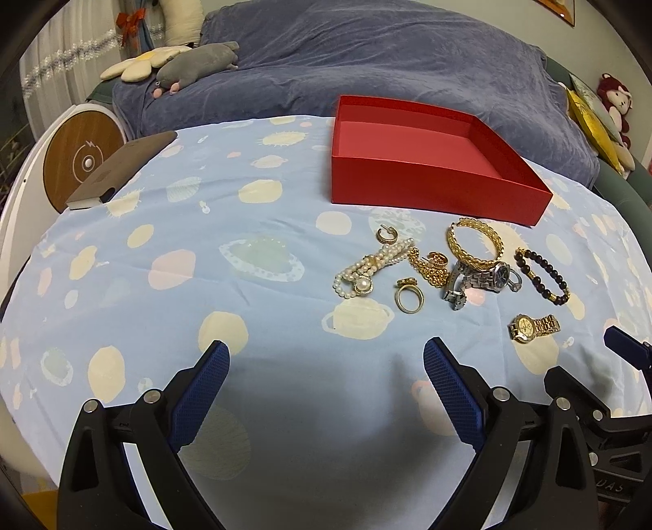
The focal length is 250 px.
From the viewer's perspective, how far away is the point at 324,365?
140mm

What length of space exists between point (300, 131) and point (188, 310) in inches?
12.16

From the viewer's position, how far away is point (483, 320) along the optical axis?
6.12 inches

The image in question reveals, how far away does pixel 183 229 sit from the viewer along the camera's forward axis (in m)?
0.209

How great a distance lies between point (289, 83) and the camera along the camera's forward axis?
0.671 metres

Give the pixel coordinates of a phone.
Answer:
[118, 171]

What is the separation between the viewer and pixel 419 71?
2.562 feet

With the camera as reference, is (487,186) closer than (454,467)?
No

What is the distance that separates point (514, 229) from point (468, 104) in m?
0.730

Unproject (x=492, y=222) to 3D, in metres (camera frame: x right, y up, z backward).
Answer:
(0.172, 0.054, -0.219)

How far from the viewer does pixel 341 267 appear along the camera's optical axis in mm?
183

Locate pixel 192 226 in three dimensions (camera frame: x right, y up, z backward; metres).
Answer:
(-0.127, 0.045, -0.210)

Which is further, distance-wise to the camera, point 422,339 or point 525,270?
point 525,270

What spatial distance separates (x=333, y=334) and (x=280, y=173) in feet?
0.630

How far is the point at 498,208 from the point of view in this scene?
0.208 m

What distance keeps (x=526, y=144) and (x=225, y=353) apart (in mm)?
1082

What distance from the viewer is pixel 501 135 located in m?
0.641

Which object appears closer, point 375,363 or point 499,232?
point 375,363
